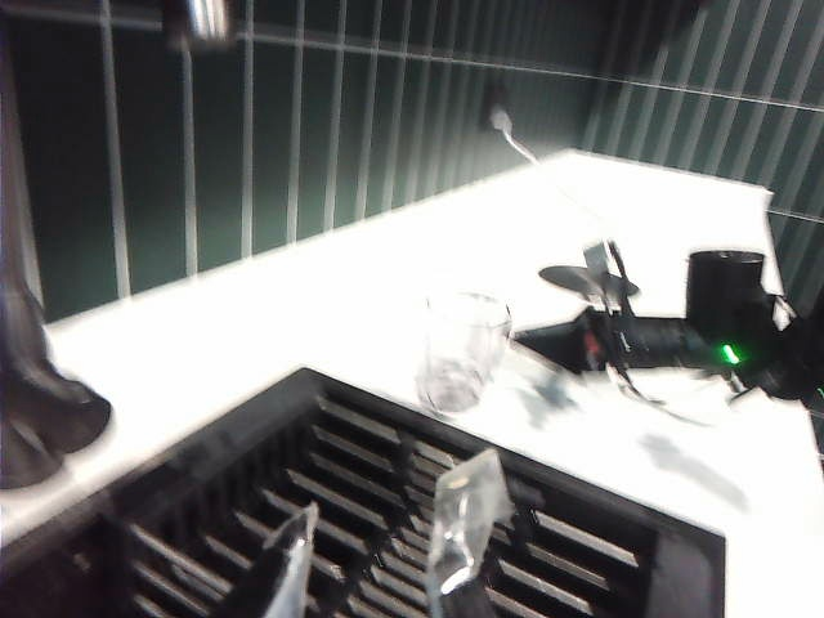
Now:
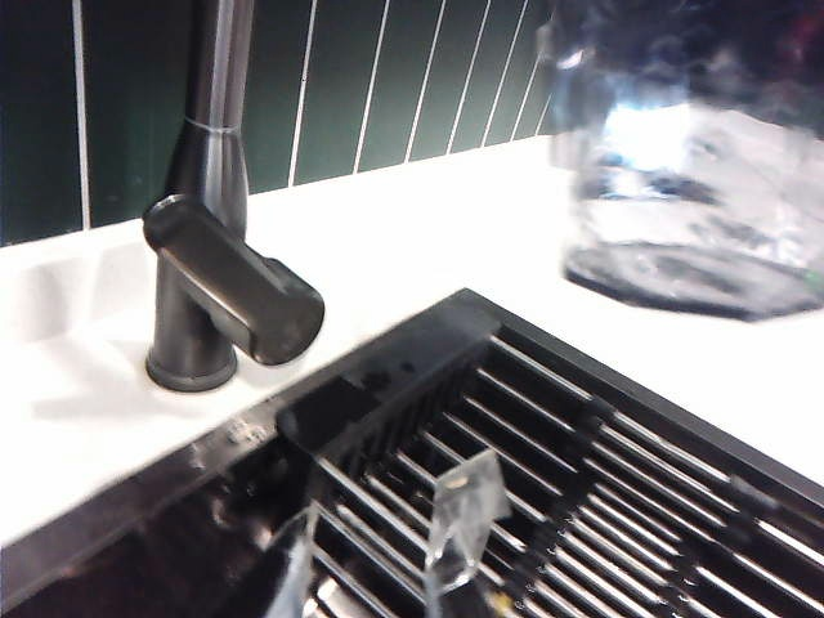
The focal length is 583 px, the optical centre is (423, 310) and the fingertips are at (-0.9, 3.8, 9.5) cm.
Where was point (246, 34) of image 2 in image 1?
[19, 218]
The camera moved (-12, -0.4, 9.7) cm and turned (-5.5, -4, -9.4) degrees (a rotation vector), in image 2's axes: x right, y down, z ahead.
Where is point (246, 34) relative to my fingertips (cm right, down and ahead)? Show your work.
Match in image 1: (19, 218)
Lens distortion: small
Without the rotation = (19, 218) rotated by (5.5, 4, 9.4) degrees = (92, 104)
Shift in x = 92 - 246 = -154 px
Pixels from centre = 92 - 423 = -331 px
Depth = (focal length * move right - pixels from centre * move ahead) / shift = (583 * (-12) - (-331) * 9.7) / (-154) = (-6996 - (-3210.7)) / (-154) = -3785.3 / (-154) = 24.6 cm
Right of the camera = (x - centre x) * depth / focal length = (246 - 423) * 24.6 / 583 = -7.5 cm
Down from the camera = (y - centre y) * depth / focal length = (34 - 310) * 24.6 / 583 = -11.6 cm
Offset = (right, down, depth) - fingertips = (-7.5, -11.6, 24.6) - (-0.9, 3.8, 9.5) = (-6.6, -15.4, 15.1) cm
If I closed now, would that point be between the fingertips? no
